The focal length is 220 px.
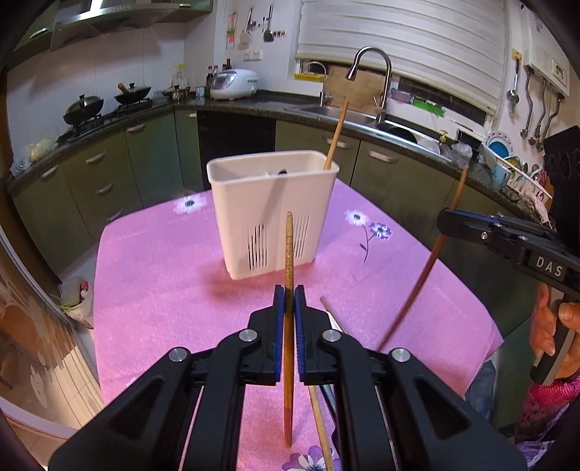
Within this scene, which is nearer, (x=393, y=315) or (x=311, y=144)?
(x=393, y=315)

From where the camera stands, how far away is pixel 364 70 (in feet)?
3.502

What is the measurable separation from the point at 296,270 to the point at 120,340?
27.8 cm

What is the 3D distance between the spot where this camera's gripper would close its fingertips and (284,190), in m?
0.132

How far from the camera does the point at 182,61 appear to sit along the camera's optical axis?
4.771ft

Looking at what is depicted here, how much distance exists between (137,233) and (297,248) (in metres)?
0.309

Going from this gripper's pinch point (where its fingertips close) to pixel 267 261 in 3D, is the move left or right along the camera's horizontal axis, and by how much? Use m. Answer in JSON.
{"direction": "left", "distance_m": 0.028}

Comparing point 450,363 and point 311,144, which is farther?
point 311,144

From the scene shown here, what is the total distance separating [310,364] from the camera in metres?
0.069

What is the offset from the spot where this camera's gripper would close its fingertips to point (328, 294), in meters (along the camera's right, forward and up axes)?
(0.057, 0.175, -0.045)

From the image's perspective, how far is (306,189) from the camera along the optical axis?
0.242 metres

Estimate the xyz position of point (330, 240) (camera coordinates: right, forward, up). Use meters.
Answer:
(0.074, 0.390, -0.004)

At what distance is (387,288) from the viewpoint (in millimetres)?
318

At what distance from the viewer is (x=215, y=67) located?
1.377 metres

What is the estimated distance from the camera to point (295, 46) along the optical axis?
3.779ft

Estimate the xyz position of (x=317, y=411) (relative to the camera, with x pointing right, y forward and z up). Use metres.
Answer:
(0.031, 0.184, -0.185)

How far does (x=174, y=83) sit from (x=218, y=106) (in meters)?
1.087

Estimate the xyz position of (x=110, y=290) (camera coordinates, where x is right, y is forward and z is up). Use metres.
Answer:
(-0.277, 0.260, -0.082)

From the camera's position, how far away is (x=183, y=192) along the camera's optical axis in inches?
68.52

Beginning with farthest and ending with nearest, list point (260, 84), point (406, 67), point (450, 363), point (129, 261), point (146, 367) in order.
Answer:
point (260, 84), point (406, 67), point (129, 261), point (450, 363), point (146, 367)

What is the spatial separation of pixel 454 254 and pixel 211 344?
995mm

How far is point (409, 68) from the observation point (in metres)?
0.912

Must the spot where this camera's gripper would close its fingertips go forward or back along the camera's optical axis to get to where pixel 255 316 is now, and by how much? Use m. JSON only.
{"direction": "back", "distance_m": 0.035}

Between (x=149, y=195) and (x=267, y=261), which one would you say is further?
(x=149, y=195)

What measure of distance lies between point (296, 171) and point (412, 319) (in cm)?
26.9

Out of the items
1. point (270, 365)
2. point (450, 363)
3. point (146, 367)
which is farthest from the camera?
point (450, 363)

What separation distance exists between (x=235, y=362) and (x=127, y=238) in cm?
40.5
